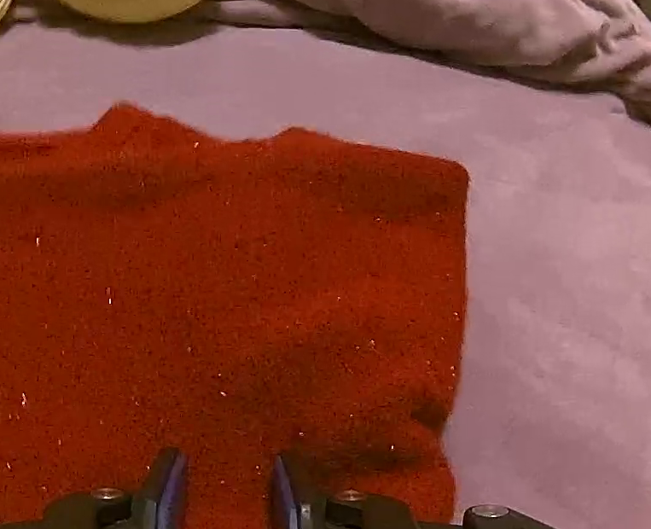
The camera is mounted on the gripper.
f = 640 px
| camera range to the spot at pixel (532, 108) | 47.3 centimeters. |
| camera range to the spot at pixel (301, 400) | 14.7 centimeters. |
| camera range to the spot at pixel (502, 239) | 29.4 centimeters. |
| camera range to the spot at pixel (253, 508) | 12.9 centimeters. |
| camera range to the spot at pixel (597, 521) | 17.2 centimeters. |
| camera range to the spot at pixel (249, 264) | 17.7 centimeters. |
